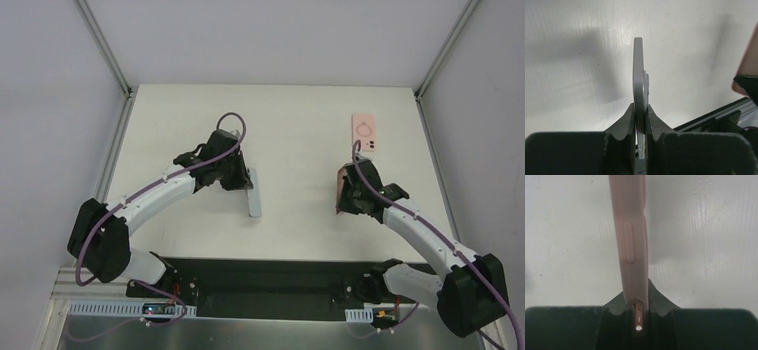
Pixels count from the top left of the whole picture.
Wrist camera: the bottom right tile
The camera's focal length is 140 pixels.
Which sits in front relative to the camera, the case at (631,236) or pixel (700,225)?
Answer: case at (631,236)
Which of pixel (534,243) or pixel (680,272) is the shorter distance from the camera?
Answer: pixel (680,272)
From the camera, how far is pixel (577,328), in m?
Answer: 0.031
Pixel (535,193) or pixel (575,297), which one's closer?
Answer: pixel (535,193)
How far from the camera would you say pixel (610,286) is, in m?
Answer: 0.237
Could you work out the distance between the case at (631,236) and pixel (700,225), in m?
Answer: 0.146
